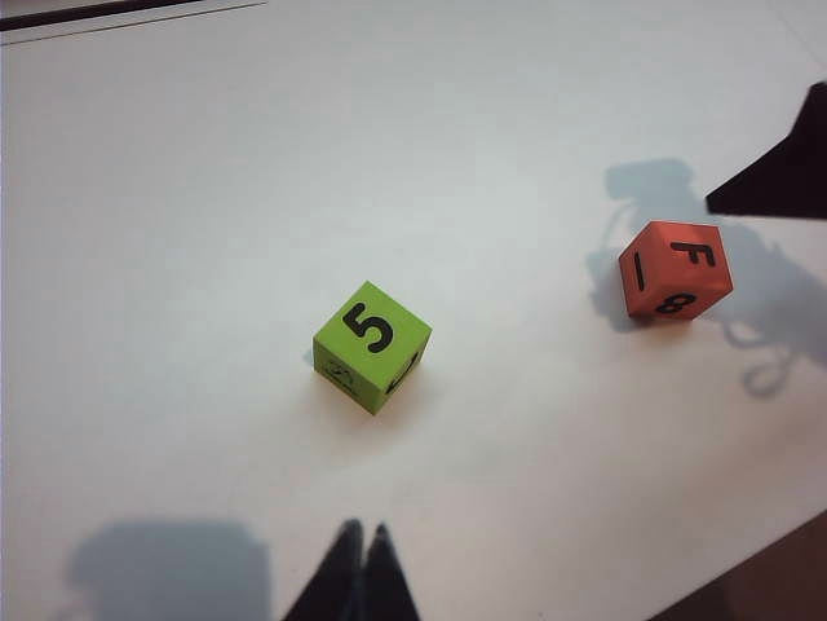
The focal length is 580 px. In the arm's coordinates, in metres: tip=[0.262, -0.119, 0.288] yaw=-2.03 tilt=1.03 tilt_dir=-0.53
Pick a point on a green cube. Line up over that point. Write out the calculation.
Green cube: pixel (372, 346)
Going straight down, the gripper lands at: (347, 617)
Error right in the picture ≈ 0.002 m
Error up in the picture ≈ 0.135 m
Picture right, in the arm's axes = (cos(yaw), sin(yaw)) = (cos(-2.03), sin(-2.03)) = (-0.443, -0.896)
Picture up, in the arm's axes = (-sin(yaw), cos(yaw)) = (0.896, -0.443)
Move = error right * picture right + error up * picture up = 0.002 * (-0.443, -0.896) + 0.135 * (0.896, -0.443) = (0.120, -0.062) m
New position = tip + move = (0.262, -0.119) + (0.120, -0.062) = (0.382, -0.181) m
Length of the move = sqrt(0.120^2 + (-0.062)^2) = 0.135 m
Lined up already (within 0.02 m)? 0.135 >= 0.02, so no
